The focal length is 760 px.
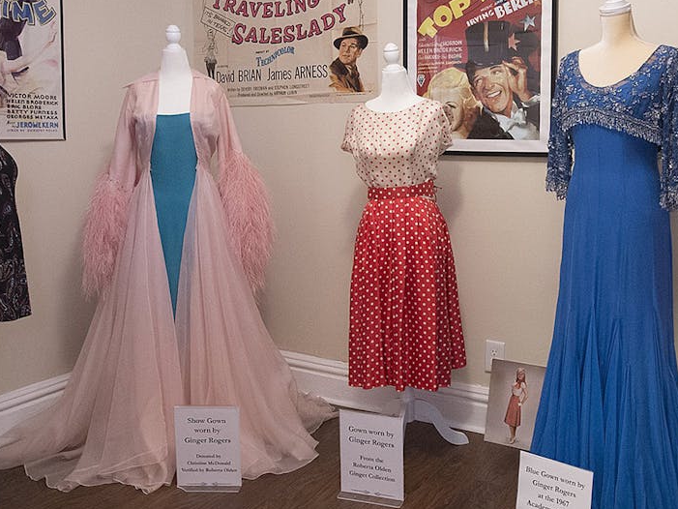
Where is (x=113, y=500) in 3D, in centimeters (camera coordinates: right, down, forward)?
(-70, 76, 252)

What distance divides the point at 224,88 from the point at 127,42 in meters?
0.46

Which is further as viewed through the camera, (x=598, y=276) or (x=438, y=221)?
(x=438, y=221)

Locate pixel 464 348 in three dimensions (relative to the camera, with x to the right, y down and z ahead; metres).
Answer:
(0.47, 0.34, 2.85)

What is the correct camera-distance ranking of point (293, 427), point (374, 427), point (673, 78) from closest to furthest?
point (673, 78)
point (374, 427)
point (293, 427)

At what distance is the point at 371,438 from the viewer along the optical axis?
241 centimetres

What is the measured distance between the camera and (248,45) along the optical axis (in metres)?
3.36

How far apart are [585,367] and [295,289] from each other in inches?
59.7

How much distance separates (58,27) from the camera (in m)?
2.99

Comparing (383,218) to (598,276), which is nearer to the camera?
(598,276)

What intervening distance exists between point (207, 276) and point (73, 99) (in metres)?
1.00

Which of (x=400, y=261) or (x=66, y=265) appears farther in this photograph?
(x=66, y=265)

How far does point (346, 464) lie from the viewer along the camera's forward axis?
2462 millimetres

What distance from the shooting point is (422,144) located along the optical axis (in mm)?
2530

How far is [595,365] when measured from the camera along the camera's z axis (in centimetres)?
217

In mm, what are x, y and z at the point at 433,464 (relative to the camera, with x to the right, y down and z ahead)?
(334, 723, 2709)

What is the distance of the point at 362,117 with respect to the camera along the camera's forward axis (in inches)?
104

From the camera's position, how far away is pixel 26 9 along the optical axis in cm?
287

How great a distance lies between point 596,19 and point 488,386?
140cm

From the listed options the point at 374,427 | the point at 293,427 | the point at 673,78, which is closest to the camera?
the point at 673,78

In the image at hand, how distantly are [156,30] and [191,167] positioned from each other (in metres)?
1.05

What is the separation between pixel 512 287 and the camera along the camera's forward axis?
2838 millimetres

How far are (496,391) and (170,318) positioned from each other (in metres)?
1.19
